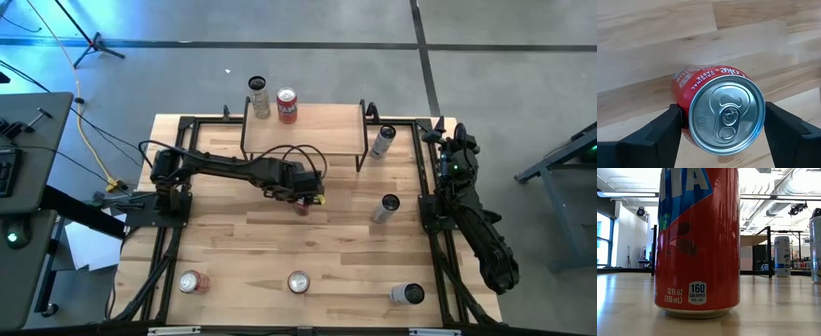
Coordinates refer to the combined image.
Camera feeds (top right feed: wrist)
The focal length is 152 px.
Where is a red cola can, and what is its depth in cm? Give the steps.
Location: (717, 112)
Endpoints: (684, 119), (761, 93)
Apparent size = √((761 − 684)² + (119 − 93)²) = 81 px
Actual size ≈ 5.5 cm
Depth = focal length × actual size ÷ apparent size = 152 × 5.5 ÷ 81 = 10.3 cm
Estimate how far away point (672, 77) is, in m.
0.207
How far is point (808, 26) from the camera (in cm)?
25.3
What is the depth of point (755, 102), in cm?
10.4
